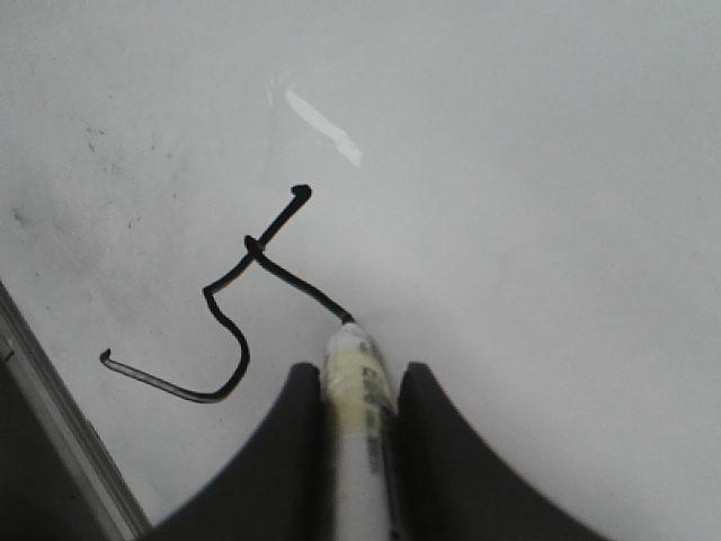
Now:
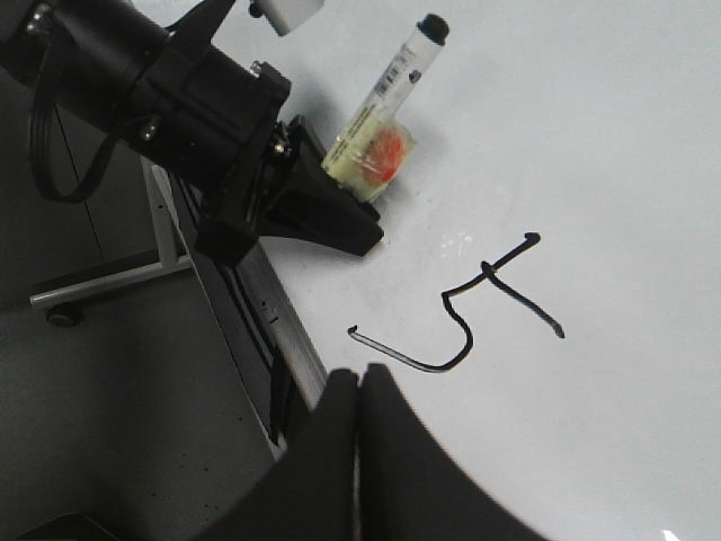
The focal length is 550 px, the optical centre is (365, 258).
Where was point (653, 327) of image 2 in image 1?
[465, 303]
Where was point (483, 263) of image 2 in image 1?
[248, 238]
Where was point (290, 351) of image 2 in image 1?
[34, 396]
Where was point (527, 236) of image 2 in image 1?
[295, 191]
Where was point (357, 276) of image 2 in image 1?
[100, 280]
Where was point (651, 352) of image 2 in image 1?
[466, 339]
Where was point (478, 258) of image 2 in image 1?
[240, 232]
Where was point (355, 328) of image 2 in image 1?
[108, 353]
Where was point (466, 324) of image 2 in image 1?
[239, 329]
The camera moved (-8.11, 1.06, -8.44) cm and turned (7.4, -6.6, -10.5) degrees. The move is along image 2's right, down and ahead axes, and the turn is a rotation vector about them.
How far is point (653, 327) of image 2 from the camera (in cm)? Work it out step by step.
Same point in image 1: (465, 303)
Lens distortion: small
With the camera's turn undone = (465, 303) rotated by (-7.4, 6.6, 10.5) degrees = (518, 402)
Disparity in x = 518 − 653 = -135 px
Pixels from centre = 518 − 365 = 153 px
Depth = (focal length × move right − pixels from centre × move ahead) / disparity = (550 × (-8.11) − 153 × (-8.44)) / (-135) = (-4460.5 − (-1291.32)) / (-135) = -3169.18 / (-135) = 23.5 cm
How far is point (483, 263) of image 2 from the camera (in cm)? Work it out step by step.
Same point in image 1: (248, 238)
Lens distortion: small
With the camera's turn undone = (248, 238) rotated by (-7.4, 6.6, 10.5) degrees = (312, 294)
Disparity in x = 312 − 483 = -171 px
Pixels from centre = 312 − 365 = -53 px
Depth = (focal length × move right − pixels from centre × move ahead) / disparity = (550 × (-8.11) − (-53) × (-8.44)) / (-171) = (-4460.5 − 447.32) / (-171) = -4907.82 / (-171) = 28.7 cm
